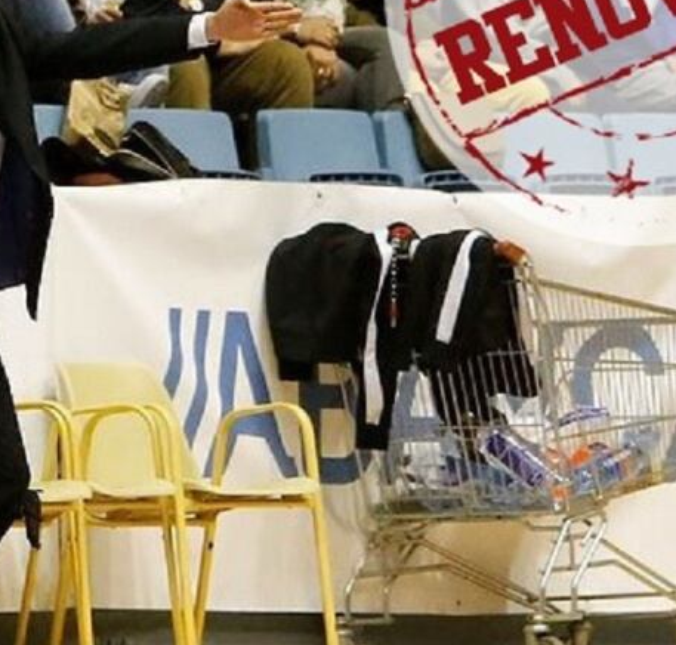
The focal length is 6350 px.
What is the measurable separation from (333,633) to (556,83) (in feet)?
15.8

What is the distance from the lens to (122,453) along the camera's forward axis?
1847cm

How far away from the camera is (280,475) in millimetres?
18875

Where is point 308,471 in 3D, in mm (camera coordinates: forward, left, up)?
(18188, 85, -426)

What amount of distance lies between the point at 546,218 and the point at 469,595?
1.20 metres

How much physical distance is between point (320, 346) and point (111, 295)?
2.15 ft

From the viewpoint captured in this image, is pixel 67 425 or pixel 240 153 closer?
pixel 67 425

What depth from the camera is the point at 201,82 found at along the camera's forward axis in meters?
21.0

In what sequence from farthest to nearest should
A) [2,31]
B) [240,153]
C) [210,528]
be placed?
[240,153]
[210,528]
[2,31]

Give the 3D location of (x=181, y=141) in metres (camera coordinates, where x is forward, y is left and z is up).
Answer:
(20.19, 0.50, 0.58)

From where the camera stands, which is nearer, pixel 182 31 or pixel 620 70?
pixel 182 31

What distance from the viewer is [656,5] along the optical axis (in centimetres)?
2363

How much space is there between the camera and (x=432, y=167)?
2150 cm

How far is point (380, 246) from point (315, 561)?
101 centimetres

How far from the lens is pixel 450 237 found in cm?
1852

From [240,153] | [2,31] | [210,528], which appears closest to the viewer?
[2,31]

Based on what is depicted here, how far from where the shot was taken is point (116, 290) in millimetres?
18436

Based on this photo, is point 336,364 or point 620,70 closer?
point 336,364

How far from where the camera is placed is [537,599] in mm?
18690

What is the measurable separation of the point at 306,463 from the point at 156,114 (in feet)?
7.38

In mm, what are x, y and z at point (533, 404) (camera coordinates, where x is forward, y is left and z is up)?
(18674, -575, -242)

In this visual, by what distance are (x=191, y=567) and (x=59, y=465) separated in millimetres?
778

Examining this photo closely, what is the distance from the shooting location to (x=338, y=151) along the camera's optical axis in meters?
20.7
